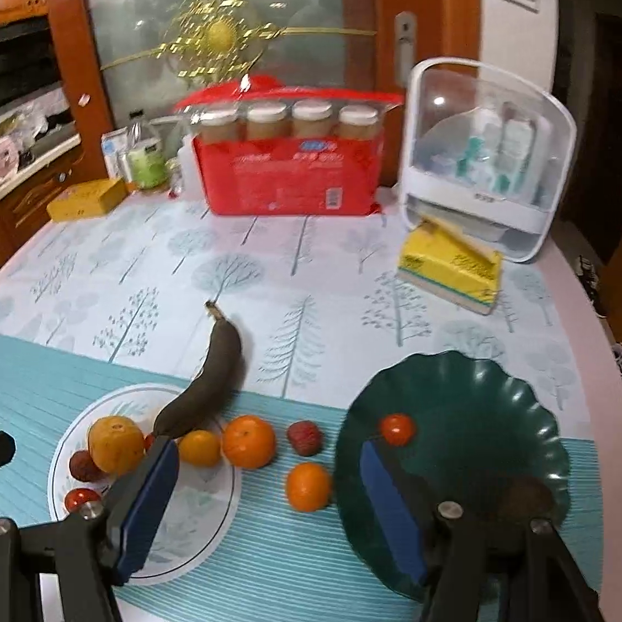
Using only one horizontal arrow key, which one, left or right, walks a crosshair from the small red tomato @ x=398, y=428 onto the bright orange @ x=248, y=437? Format: JSON
=> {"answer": "left"}
In a left-right flipped copy of this picture, which side would the bright orange @ x=248, y=437 be on relative to the small red tomato @ x=398, y=428, right or left? Format: JSON
=> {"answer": "right"}
